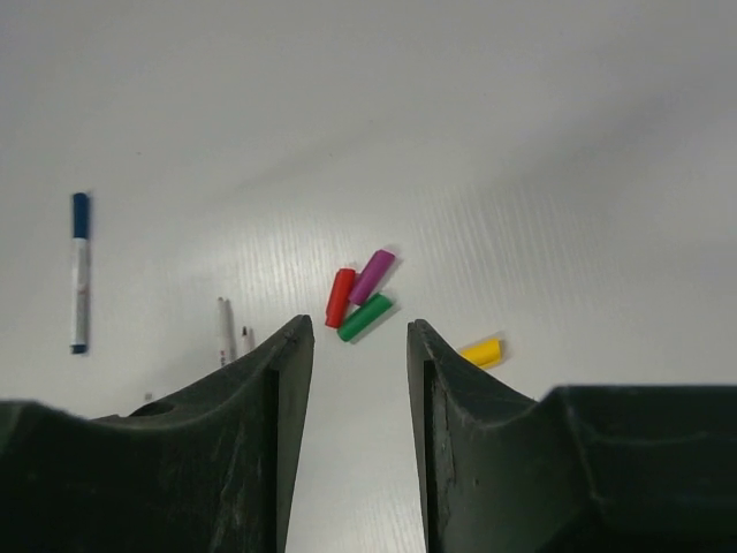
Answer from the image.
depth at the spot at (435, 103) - 0.318 m
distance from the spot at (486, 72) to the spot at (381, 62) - 0.079 m
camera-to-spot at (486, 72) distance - 0.311 m
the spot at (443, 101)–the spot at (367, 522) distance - 0.285 m
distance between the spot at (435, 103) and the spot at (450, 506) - 0.298 m
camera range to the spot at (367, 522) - 0.287 m
